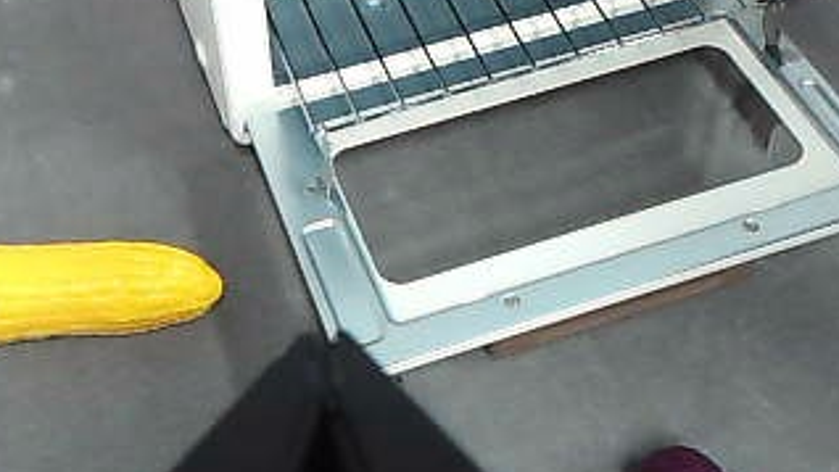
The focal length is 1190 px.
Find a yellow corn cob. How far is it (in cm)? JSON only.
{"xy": [1, 294], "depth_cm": 56.3}
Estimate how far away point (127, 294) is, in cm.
56.9
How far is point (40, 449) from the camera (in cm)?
55.7
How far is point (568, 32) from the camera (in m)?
0.65
